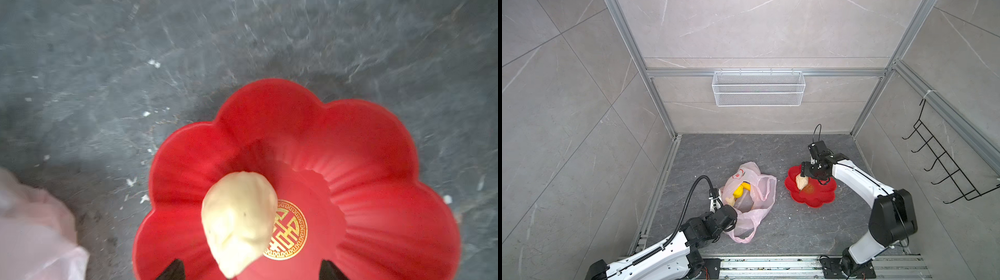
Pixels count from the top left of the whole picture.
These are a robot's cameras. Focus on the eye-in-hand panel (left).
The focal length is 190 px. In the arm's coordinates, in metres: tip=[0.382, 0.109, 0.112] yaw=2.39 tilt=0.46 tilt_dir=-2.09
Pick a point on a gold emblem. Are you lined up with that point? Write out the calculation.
Gold emblem: pixel (286, 230)
Going straight down, the gripper lands at: (258, 232)
Offset right in the image ≈ 0.025 m
Offset up in the image ≈ -0.019 m
Image right, in the arm's axes = (cos(yaw), sin(yaw)) = (cos(2.39), sin(2.39)) = (-0.731, 0.683)
Image up, in the arm's axes = (-sin(yaw), cos(yaw)) = (-0.683, -0.731)
Move = offset right * image right + offset up * image up = 0.025 * (-0.731, 0.683) + (-0.019) * (-0.683, -0.731) = (-0.005, 0.031) m
Target = tip + move = (0.382, 0.109) + (-0.005, 0.031) = (0.377, 0.140) m
Distance to move = sqrt((-0.005)^2 + 0.031^2) = 0.031 m
Lined up (within 0.02 m)? 0.031 >= 0.02, so no
